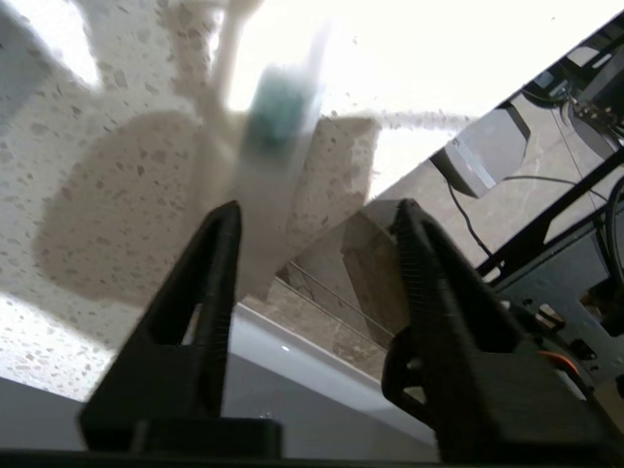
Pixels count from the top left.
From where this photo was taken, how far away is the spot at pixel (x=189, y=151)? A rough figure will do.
About 14 cm.

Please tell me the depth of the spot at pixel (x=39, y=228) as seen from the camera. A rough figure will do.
Maybe 15 cm.

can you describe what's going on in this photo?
two dark gripper fingers reach in over the edge of a pale speckled surface, with a blurry translucent item with a greenish patch close to the camera. bright light and soft shadows fall across the surface. past the edge there's a tiled floor with cables and some dark equipment.

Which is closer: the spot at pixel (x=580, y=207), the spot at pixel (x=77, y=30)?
That's the spot at pixel (x=77, y=30).

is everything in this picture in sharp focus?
no, the things closest to the camera are blurry, while the surfaces further away look clearer.

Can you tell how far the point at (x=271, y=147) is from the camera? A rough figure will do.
The point at (x=271, y=147) sits about 15 cm away.

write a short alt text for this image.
a black gripper at the edge of a speckled white counter, with a blurry pale item in front of it and a tiled floor below.

